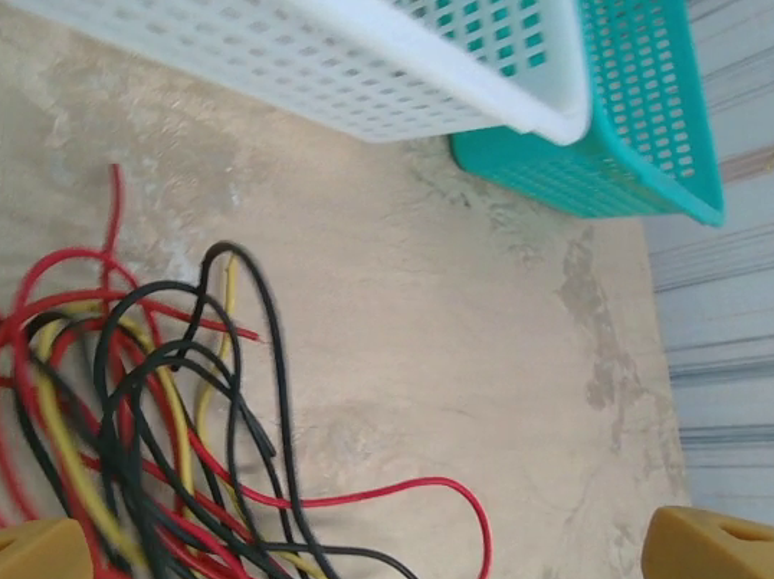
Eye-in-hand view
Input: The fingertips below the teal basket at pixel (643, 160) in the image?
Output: Yes.
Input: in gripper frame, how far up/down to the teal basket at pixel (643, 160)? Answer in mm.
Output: 23 mm up.
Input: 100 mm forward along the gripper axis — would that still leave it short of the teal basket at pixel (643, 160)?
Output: Yes.
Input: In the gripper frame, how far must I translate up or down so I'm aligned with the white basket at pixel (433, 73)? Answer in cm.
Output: 6.8 cm up.
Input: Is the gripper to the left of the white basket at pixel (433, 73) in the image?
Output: Yes.
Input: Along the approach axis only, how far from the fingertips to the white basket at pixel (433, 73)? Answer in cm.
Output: 12.2 cm.
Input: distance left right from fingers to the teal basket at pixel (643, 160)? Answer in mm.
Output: 155 mm to the right.
